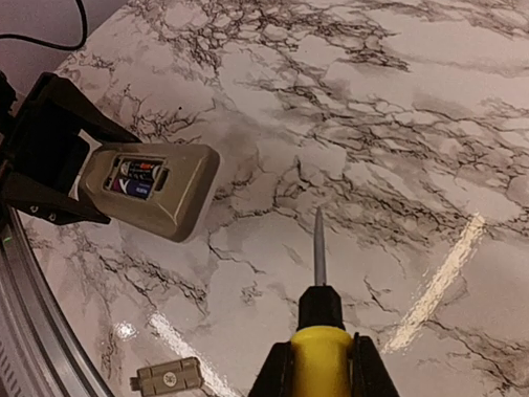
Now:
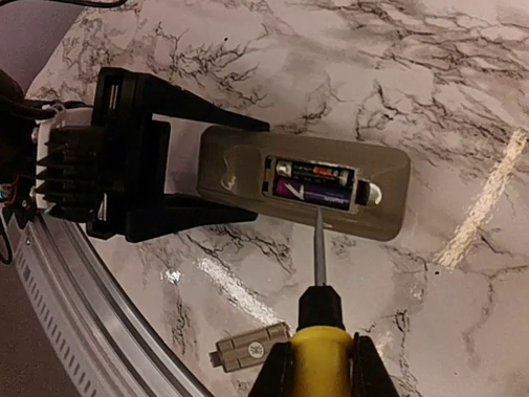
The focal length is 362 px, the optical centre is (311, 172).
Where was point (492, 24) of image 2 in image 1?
[407, 110]
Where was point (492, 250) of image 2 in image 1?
[382, 308]
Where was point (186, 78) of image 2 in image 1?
[143, 138]
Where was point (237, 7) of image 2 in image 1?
[194, 80]
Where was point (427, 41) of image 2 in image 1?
[346, 123]
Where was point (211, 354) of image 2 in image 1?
[131, 379]
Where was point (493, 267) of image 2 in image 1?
[382, 323]
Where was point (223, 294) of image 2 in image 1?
[148, 328]
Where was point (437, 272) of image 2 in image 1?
hidden
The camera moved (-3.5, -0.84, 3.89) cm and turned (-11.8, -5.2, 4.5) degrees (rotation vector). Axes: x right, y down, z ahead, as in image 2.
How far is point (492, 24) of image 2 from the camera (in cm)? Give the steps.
Same point in image 1: (407, 110)
Lens distortion: too large to triangulate
Depth by eye: about 23.2 cm
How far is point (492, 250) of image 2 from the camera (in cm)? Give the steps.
Same point in image 1: (382, 308)
Lens distortion: too large to triangulate
Depth by eye: about 19.2 cm
